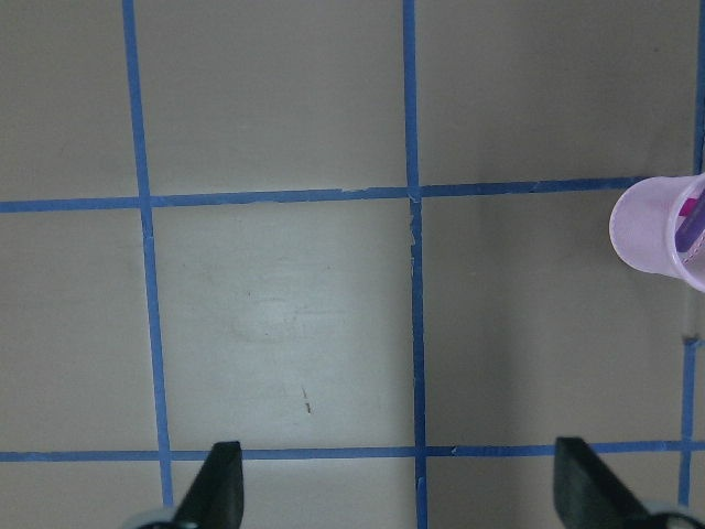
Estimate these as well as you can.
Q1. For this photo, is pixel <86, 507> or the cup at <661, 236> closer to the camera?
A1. The cup at <661, 236> sits closer.

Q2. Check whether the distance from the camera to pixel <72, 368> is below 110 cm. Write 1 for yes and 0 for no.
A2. 1

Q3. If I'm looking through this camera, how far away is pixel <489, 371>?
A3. 46.4 cm.

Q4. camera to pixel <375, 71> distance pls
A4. Close to 43.8 cm.

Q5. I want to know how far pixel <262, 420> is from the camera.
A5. I'd estimate 47.9 cm.

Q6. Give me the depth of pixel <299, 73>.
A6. Close to 44.1 cm.

